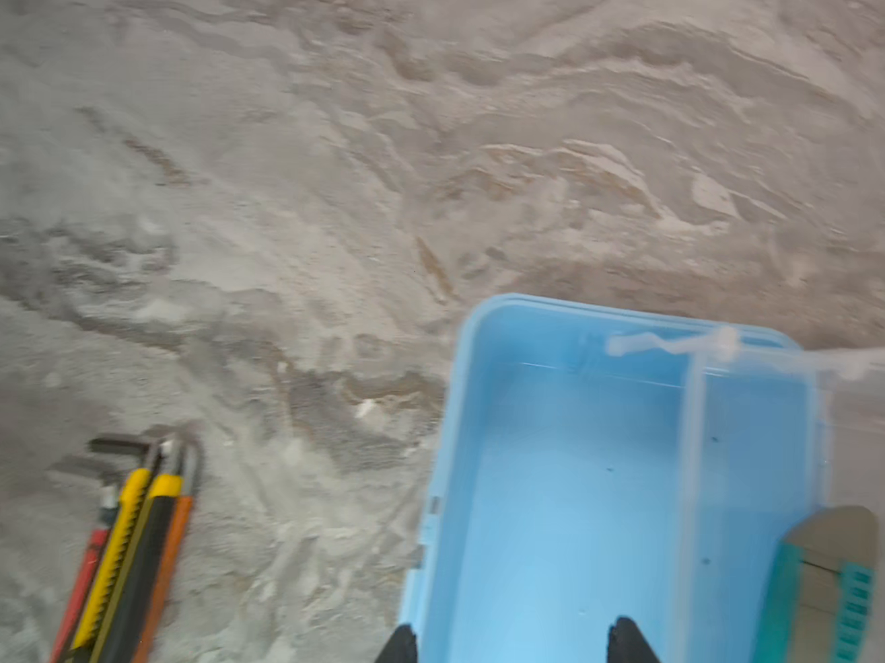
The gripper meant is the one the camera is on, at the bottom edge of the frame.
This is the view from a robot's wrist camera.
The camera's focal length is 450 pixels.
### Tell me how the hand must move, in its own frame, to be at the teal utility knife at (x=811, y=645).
10.8 centimeters right; 5.5 centimeters down; 3.9 centimeters forward

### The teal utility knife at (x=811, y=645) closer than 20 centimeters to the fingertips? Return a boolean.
true

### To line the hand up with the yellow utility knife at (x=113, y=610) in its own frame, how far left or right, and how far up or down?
20.8 centimeters left; 12.0 centimeters down

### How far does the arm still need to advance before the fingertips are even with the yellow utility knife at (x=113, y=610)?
10.8 centimeters

